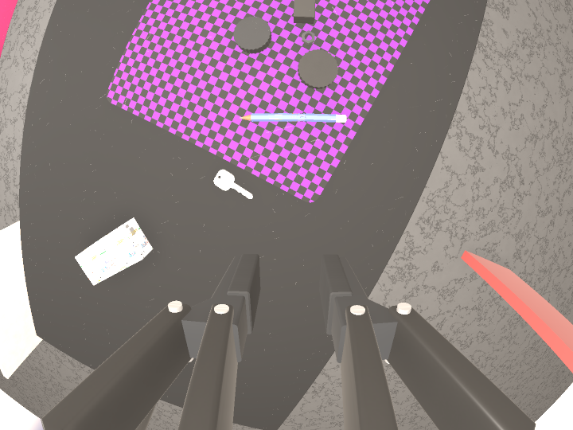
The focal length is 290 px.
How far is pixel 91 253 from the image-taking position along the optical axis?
384 millimetres

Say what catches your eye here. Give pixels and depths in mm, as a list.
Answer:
- pencil (295, 117): 350 mm
- nut (308, 33): 318 mm
- cap (252, 34): 305 mm
- box (114, 252): 382 mm
- key (229, 182): 386 mm
- block (304, 11): 291 mm

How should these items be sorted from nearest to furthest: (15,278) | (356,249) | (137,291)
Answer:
(356,249) → (137,291) → (15,278)

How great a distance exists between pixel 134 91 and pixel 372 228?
399 millimetres

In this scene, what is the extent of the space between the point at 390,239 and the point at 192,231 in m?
0.296

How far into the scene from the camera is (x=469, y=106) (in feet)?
3.476

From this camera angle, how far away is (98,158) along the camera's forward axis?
377 millimetres

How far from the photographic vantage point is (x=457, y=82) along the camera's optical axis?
0.336 meters

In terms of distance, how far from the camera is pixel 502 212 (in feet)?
3.986

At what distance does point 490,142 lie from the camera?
1106 mm

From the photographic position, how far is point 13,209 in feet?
4.071

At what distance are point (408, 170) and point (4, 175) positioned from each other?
2107mm

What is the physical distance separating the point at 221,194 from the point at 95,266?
248mm

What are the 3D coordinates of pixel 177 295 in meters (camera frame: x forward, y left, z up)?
(0.451, 0.186, -0.137)

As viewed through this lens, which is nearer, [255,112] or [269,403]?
[255,112]

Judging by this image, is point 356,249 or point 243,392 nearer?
point 356,249

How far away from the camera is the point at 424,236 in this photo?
125.8 centimetres

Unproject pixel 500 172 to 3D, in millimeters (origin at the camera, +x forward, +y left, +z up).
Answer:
(1150, -1074, 213)
